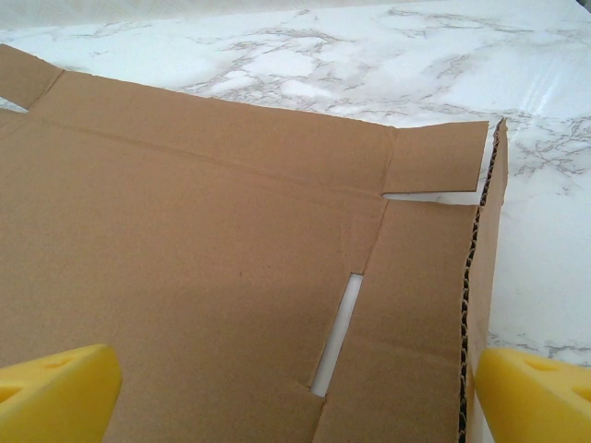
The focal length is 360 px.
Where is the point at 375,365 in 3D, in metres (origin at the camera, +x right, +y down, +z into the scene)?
(0.033, 0.058, 0.148)

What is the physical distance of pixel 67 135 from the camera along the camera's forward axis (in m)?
0.258

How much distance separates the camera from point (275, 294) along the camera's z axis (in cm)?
17.1

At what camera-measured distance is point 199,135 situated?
0.815 ft

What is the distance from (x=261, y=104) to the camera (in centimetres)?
26.5

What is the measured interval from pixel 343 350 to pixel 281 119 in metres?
0.164

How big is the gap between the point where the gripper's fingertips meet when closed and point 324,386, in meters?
0.061

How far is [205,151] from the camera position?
237mm

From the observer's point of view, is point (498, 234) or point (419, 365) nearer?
point (419, 365)

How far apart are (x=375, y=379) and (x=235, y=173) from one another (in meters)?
0.140

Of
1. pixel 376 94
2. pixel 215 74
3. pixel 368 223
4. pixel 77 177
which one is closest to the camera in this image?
pixel 368 223

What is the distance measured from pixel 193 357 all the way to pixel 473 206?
160 millimetres

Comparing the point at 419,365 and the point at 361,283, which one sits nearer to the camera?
the point at 419,365

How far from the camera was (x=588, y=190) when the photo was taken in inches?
7.80

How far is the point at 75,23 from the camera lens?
1.261 ft

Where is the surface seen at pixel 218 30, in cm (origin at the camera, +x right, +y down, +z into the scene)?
(-7.3, -18.5, 34.5)

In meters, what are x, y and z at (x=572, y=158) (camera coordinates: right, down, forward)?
(0.164, -0.039, 0.214)

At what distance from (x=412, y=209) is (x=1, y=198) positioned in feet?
0.809

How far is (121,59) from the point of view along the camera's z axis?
0.322 meters

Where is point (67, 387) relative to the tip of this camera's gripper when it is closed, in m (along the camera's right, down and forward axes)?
(-0.048, -0.002, -0.018)

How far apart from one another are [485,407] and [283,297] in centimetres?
9.7

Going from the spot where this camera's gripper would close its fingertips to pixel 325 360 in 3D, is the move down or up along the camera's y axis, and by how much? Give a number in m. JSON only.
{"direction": "down", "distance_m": 0.021}

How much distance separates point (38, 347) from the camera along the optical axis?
16.2 cm

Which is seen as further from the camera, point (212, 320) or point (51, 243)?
point (51, 243)

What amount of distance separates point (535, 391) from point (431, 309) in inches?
3.50

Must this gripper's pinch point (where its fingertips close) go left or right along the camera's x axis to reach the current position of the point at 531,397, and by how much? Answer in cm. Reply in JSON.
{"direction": "right", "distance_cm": 4.7}

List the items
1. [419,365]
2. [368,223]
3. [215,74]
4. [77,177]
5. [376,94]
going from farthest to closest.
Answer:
[215,74]
[376,94]
[77,177]
[368,223]
[419,365]
